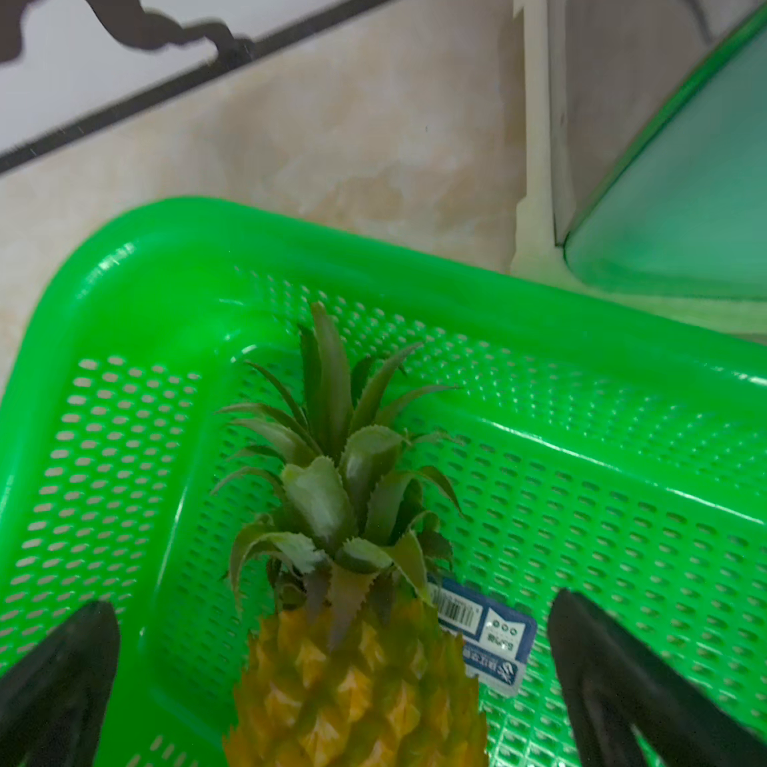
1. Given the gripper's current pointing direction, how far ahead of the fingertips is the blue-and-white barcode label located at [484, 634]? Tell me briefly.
Approximately 7.4 centimeters.
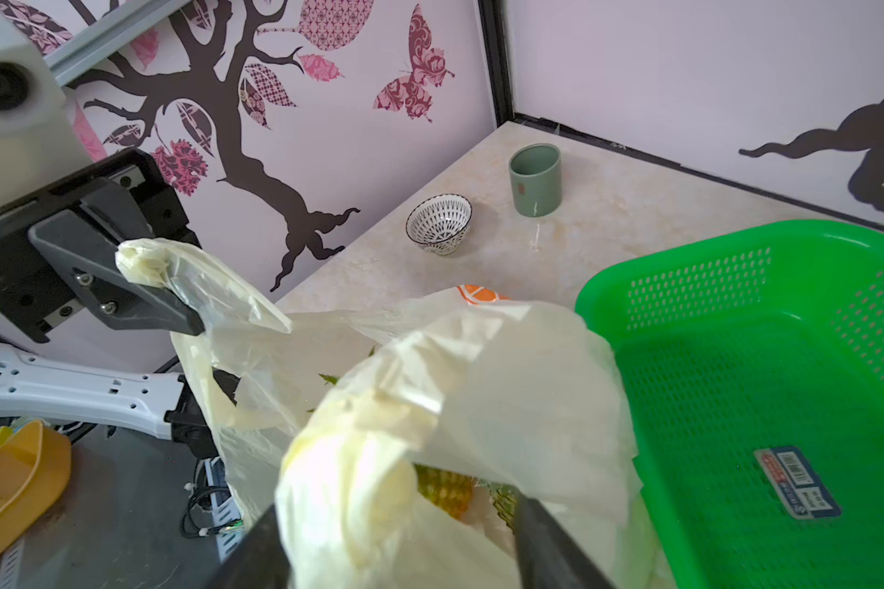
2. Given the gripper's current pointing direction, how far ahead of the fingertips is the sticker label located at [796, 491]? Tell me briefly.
Approximately 16.1 centimeters.
